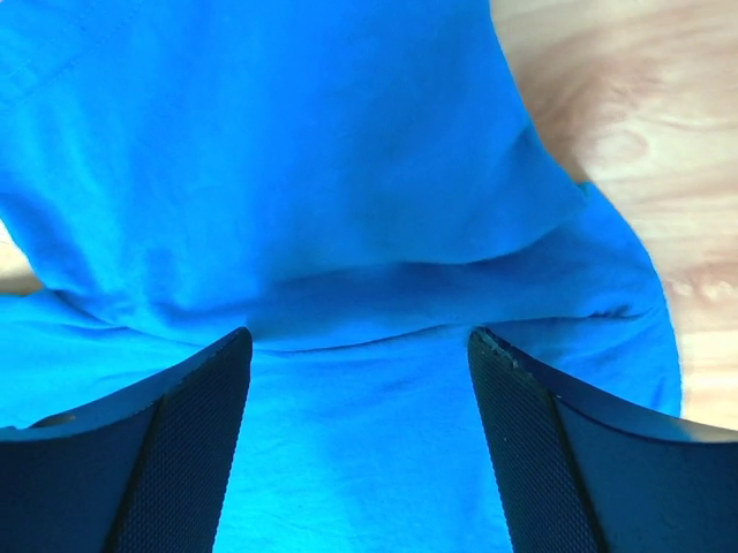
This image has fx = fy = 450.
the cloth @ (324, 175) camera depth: 12.9 cm
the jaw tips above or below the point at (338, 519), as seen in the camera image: Above
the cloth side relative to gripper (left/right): Left
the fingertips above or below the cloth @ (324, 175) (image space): Below
